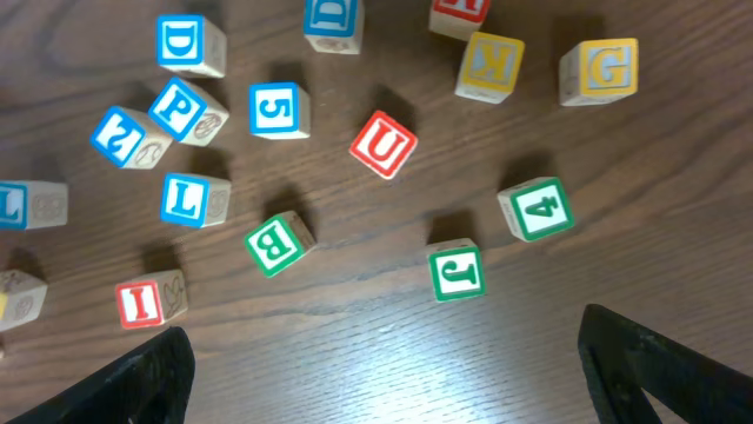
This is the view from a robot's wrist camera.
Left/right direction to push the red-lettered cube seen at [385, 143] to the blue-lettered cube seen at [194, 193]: left.
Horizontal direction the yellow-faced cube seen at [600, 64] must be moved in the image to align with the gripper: left.
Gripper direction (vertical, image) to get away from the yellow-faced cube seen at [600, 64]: down.
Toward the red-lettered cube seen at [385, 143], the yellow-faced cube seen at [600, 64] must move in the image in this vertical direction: down.
